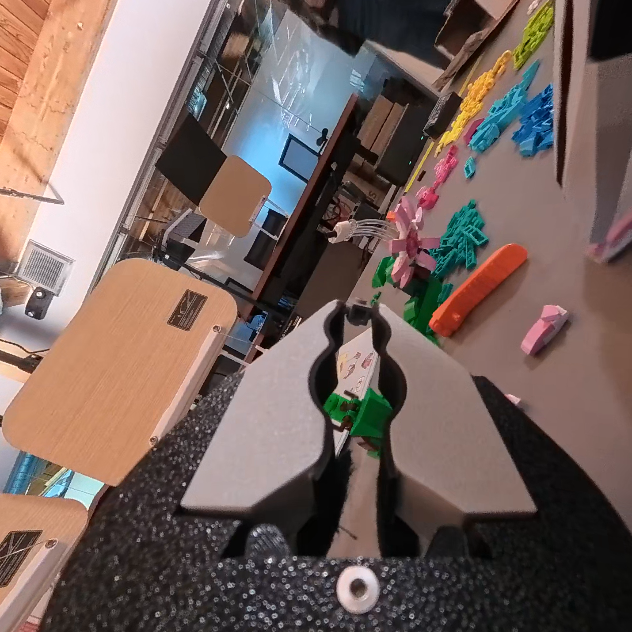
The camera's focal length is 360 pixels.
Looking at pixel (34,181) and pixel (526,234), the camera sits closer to pixel (526,234).
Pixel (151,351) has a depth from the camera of sixty-one centimetres.
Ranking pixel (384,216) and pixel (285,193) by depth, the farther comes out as pixel (285,193).
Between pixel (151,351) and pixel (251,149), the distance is three hundred seventy-six centimetres.
